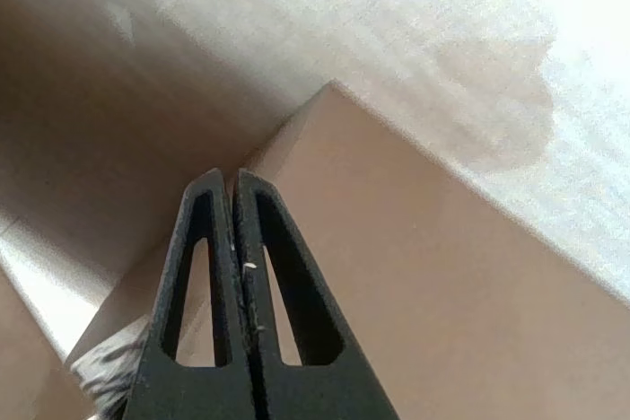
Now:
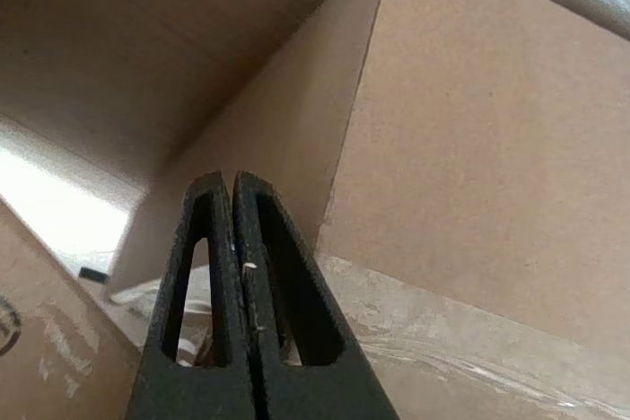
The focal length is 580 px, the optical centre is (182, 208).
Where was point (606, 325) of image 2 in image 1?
out of view
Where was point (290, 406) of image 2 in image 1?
on the gripper
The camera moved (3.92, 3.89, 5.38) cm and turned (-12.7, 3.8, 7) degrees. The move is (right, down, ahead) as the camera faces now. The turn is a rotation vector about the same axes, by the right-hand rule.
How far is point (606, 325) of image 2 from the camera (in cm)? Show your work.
In image 1: out of view, so can't triangulate
Depth by eye ≈ 14.3 cm
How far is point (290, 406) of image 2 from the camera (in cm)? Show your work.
In image 1: it moves with the camera, so can't triangulate
Depth by eye ≈ 7.5 cm
